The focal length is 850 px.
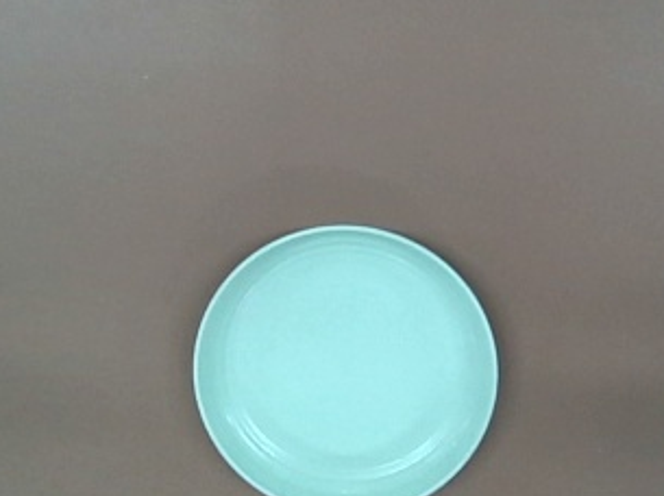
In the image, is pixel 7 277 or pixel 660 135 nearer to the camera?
pixel 660 135

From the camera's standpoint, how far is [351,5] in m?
0.530

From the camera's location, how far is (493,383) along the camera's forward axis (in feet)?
1.771

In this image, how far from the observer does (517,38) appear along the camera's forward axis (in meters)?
0.523

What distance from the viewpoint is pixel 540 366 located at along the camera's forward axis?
55.8 centimetres

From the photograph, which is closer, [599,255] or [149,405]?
[599,255]

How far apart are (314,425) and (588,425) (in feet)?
0.609

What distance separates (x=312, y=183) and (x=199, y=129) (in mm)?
82

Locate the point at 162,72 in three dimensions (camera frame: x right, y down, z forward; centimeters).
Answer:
(-10.9, -11.4, 55.0)

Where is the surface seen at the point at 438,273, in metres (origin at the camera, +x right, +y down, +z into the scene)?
(0.069, 0.016, 0.538)

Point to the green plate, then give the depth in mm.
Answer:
[349,373], 569 mm

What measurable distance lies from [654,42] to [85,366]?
0.434 metres

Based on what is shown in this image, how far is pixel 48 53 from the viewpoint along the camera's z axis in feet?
1.823

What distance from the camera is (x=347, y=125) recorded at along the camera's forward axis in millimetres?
544

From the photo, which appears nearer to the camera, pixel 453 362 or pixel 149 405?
pixel 453 362

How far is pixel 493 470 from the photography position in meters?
0.575

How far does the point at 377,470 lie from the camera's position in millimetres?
574

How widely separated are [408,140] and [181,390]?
23.1cm
